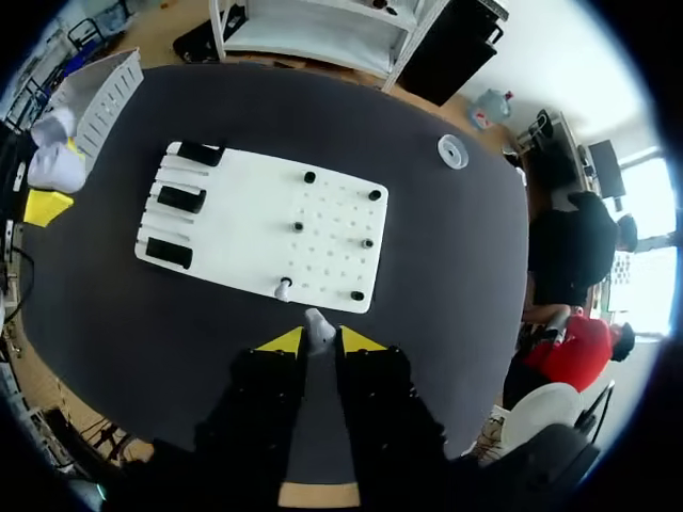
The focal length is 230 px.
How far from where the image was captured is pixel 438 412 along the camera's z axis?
10.74 inches

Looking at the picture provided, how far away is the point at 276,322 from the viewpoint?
0.24 metres

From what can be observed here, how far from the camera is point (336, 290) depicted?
0.828 feet

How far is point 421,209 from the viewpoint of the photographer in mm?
292

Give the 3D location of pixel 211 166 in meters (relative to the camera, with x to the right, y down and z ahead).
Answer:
(-0.140, -0.099, 0.233)

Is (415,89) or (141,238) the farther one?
(415,89)

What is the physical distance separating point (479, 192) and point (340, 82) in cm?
30.2

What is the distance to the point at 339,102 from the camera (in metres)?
0.28

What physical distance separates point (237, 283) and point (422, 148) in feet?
1.05

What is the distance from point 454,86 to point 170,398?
1878 mm

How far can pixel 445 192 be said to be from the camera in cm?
30.7

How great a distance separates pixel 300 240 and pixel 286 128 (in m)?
0.15

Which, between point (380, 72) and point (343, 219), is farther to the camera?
point (380, 72)

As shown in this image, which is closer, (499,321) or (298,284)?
(298,284)

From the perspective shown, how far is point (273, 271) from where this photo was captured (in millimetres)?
239

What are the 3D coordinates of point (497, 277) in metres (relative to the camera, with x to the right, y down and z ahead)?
(0.303, 0.052, 0.319)

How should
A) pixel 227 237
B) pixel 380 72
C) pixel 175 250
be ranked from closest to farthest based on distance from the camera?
pixel 175 250
pixel 227 237
pixel 380 72

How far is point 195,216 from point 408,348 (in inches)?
12.33

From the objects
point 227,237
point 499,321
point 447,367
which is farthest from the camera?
point 499,321

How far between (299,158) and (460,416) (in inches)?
20.40

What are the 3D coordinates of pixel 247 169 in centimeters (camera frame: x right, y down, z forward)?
(-9.6, -9.4, 24.2)

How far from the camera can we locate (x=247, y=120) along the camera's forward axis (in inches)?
9.98

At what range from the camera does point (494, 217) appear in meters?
0.33
